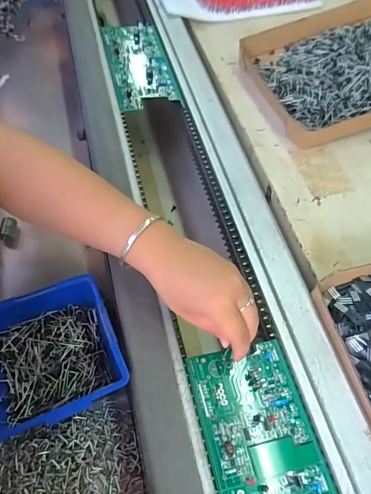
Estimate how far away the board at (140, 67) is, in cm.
57.8
